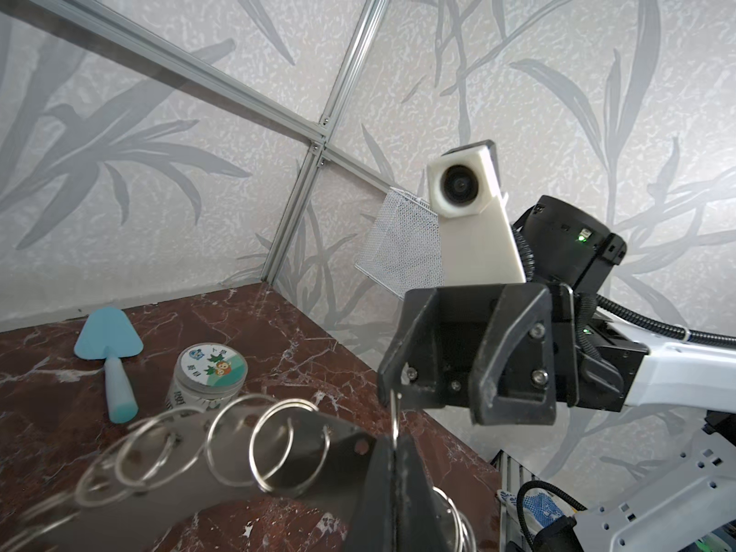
Depth comparison between point (395, 377) and point (561, 143): which is farther? Answer: point (561, 143)
How far back from the lens is point (662, 253)? Answer: 53 cm
Which is farther away in this picture, point (81, 101) or point (515, 42)? Answer: point (515, 42)
Between point (31, 326) and point (662, 253), how far is it? Answer: 101 cm
Now find how far point (395, 377) is from point (515, 42). Answer: 73 cm
